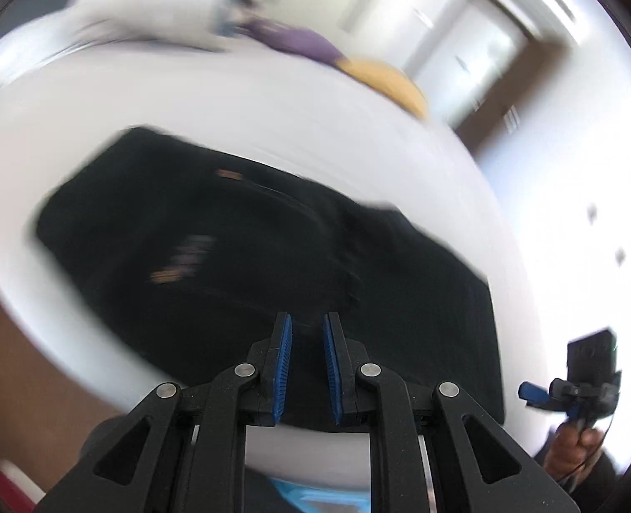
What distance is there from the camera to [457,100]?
2920 millimetres

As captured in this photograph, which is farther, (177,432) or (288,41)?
(288,41)

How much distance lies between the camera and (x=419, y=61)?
257.3 cm

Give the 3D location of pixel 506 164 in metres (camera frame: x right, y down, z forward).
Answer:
(1.819, -0.867, 1.833)

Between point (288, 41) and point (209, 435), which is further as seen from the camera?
point (288, 41)

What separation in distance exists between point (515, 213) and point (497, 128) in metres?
1.179

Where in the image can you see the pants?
(247, 252)

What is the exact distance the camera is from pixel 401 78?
3.376ft

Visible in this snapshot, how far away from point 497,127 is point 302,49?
7.656ft

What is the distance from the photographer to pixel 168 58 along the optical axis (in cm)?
51.2

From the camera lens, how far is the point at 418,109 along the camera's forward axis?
1.056 meters

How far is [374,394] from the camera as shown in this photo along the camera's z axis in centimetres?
6.7

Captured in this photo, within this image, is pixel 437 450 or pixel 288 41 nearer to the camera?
pixel 437 450

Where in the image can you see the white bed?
(271,110)

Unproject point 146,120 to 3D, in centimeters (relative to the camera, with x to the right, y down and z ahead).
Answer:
(-29.6, -24.0, 33.6)

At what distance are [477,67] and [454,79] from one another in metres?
0.463

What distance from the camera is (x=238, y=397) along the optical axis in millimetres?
64

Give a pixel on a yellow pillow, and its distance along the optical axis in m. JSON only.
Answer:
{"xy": [389, 82], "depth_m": 1.016}

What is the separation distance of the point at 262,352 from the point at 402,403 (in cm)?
5.0

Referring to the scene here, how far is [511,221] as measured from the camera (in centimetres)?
158.1
